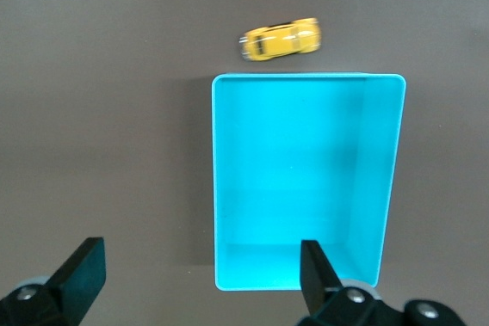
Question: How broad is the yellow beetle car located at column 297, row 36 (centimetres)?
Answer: Roughly 4.3 centimetres.

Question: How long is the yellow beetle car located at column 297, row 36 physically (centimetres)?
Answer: Best guess, 12.0 centimetres.

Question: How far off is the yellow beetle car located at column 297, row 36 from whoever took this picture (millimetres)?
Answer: Estimated at 483 millimetres.

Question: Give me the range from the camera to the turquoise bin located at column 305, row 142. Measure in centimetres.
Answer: 53.3 centimetres from the camera.

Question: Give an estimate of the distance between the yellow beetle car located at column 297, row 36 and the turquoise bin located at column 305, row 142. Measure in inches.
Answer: About 6.5 inches apart.

